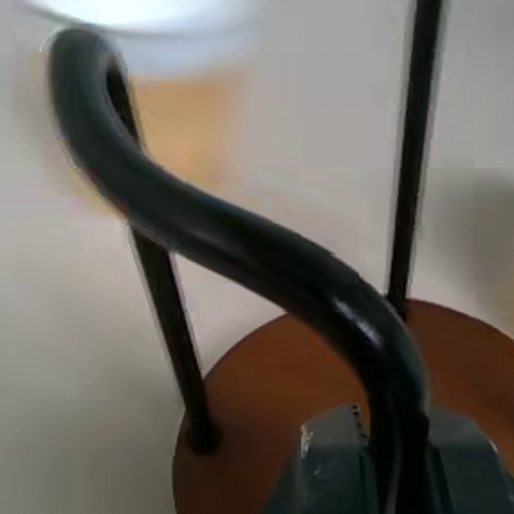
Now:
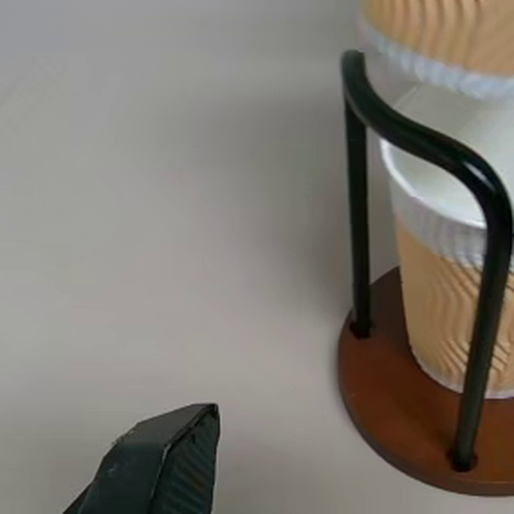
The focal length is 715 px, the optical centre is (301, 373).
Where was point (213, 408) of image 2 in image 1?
on the gripper
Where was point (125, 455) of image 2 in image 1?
on the gripper
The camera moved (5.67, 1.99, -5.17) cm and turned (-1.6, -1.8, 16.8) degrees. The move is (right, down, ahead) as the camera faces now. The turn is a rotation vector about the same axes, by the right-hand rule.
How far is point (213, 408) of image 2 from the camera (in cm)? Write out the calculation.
Match in image 1: it moves with the camera, so can't triangulate
Estimated depth: about 10.6 cm
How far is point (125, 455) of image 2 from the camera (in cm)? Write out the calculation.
Match in image 1: it moves with the camera, so can't triangulate
Estimated depth: about 7.8 cm
